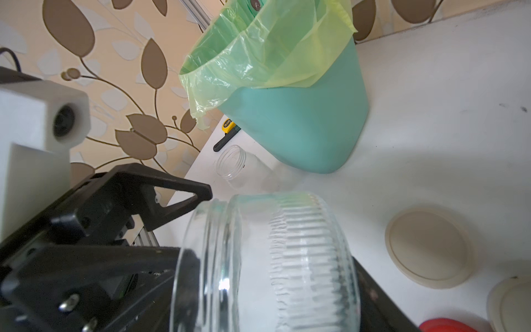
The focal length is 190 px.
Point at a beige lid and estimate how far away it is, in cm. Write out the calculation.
Pixel: (428, 243)
Edge pixels: (404, 274), (456, 222)
Size in pixels = sqrt((456 - 404)**2 + (274 - 222)**2) = 74 px
Actual size ~ 8.2 cm
Depth = focal length * actual size / size in pixels = 190 * 8.2 / 74 = 21.1 cm
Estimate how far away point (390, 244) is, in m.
0.242
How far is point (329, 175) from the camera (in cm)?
34.8
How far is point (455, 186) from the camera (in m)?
0.234
